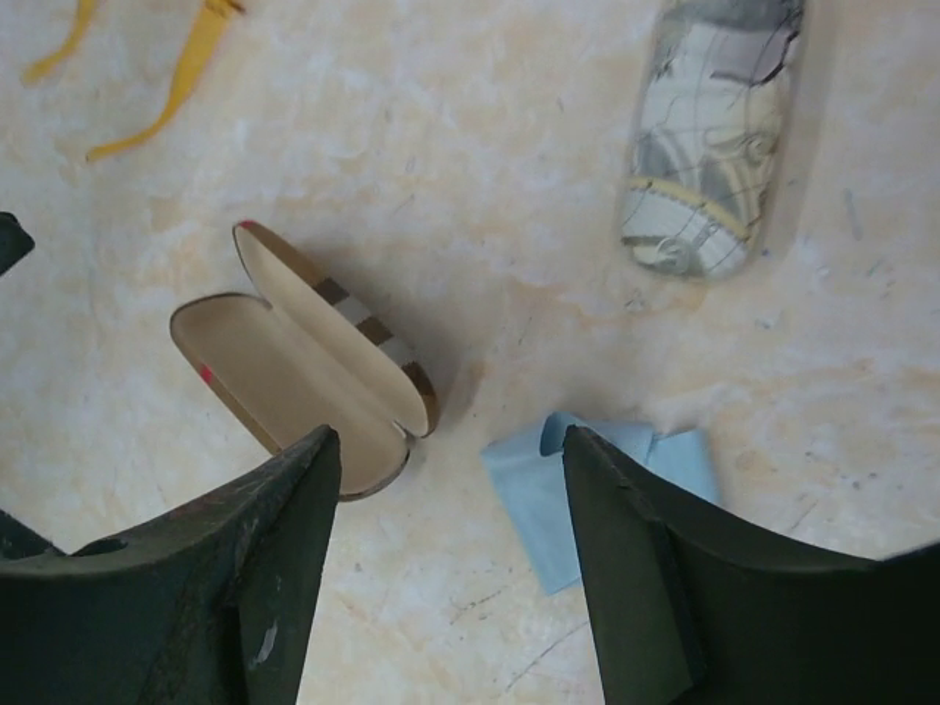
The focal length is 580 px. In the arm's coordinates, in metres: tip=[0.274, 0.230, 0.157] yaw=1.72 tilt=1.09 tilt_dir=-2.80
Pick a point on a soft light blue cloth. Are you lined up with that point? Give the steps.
Soft light blue cloth: pixel (523, 463)
Going straight down, the gripper lands at: (548, 448)
Offset right in the picture ~ -0.013 m
Offset up in the picture ~ -0.007 m
Picture right, in the arm's axes = (cos(yaw), sin(yaw)) = (cos(1.72), sin(1.72)) = (-0.149, 0.989)
Picture up, in the arm's axes = (-sin(yaw), cos(yaw)) = (-0.989, -0.149)
Move = offset right * picture right + offset up * picture up = -0.013 * (-0.149, 0.989) + (-0.007) * (-0.989, -0.149) = (0.009, -0.012) m
New position = tip + move = (0.274, 0.230) + (0.009, -0.012) = (0.283, 0.218) m
Distance to move = sqrt(0.009**2 + (-0.012)**2) = 0.015 m
Lined up (within 0.02 m)? 0.015 < 0.02, so yes
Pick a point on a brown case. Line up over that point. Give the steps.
Brown case: pixel (298, 359)
Going straight down, the gripper lands at: (548, 448)
Offset right in the picture ~ -0.157 m
Offset up in the picture ~ 0.054 m
Picture right, in the arm's axes = (cos(yaw), sin(yaw)) = (cos(1.72), sin(1.72)) = (-0.149, 0.989)
Picture up, in the arm's axes = (-sin(yaw), cos(yaw)) = (-0.989, -0.149)
Move = offset right * picture right + offset up * picture up = -0.157 * (-0.149, 0.989) + 0.054 * (-0.989, -0.149) = (-0.030, -0.163) m
New position = tip + move = (0.274, 0.230) + (-0.030, -0.163) = (0.244, 0.067) m
Distance to move = sqrt((-0.030)**2 + (-0.163)**2) = 0.166 m
Lined up before the move (within 0.02 m)? 0.166 >= 0.02, so no
